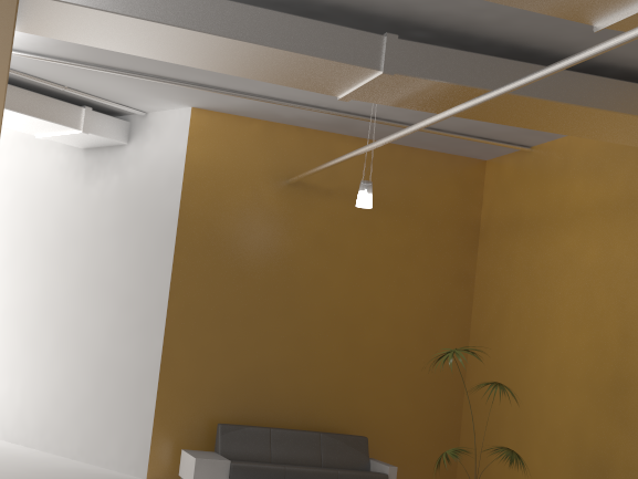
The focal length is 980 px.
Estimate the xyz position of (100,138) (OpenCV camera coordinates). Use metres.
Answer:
(-2.80, -1.29, 12.46)

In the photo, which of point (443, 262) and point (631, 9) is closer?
point (631, 9)

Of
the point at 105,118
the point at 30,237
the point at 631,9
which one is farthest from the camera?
the point at 30,237

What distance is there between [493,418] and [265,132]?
4510 mm

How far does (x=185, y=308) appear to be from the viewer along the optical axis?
11720 mm

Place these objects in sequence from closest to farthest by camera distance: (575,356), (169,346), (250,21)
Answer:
(250,21) → (575,356) → (169,346)

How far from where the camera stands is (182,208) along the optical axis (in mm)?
11802

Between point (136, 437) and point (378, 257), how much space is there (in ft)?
12.4

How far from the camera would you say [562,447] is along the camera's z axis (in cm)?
1067

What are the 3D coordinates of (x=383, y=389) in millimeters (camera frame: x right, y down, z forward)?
(813, 1916, 12492)

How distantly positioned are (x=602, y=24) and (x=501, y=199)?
6.07 meters

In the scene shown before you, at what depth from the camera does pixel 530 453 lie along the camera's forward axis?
36.8 ft

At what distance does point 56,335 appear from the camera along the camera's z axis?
13.0 metres

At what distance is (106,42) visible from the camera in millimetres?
8037

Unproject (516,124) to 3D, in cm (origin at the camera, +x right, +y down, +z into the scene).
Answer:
(186, -108, 940)

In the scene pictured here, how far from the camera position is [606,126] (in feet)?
30.2

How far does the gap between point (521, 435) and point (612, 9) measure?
6267 millimetres

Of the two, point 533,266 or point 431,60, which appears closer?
point 431,60

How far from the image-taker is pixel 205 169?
11928 millimetres

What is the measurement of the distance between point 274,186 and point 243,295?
1421 millimetres

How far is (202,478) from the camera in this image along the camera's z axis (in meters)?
10.6

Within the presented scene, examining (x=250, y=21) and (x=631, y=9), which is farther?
(x=250, y=21)

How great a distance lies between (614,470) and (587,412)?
74 cm
